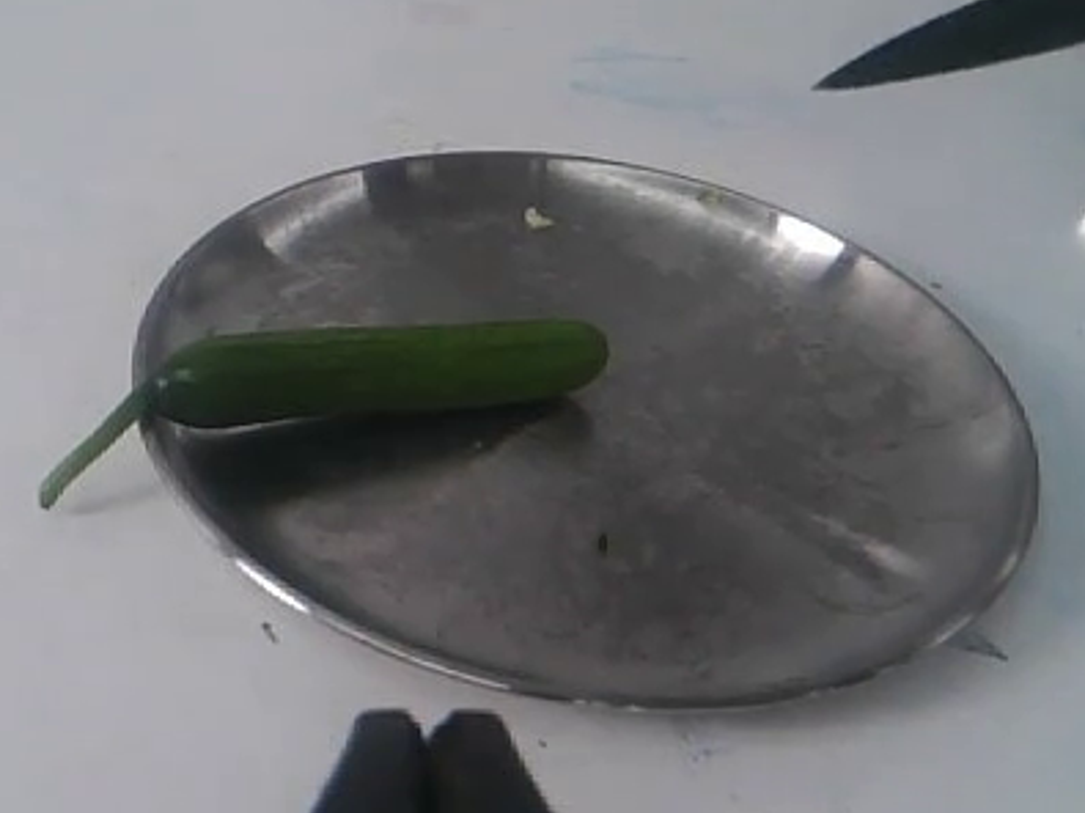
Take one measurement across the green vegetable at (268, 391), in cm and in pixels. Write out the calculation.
Physical span ≈ 13.4 cm
Endpoints: (97, 429), (583, 324)
Span in pixels = √((583 − 97)² + (429 − 324)²) = 497 px
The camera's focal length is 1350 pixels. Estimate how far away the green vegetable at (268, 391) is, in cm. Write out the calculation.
Distance = focal length × physical span / span in pixels = 1350 × 13.4 / 497 = 36.4 cm
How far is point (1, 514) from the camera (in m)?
0.34
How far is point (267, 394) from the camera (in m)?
0.34
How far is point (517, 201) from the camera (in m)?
0.46
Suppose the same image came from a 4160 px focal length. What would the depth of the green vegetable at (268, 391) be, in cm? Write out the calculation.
Distance = focal length × physical span / span in pixels = 4160 × 13.4 / 497 = 112.2 cm
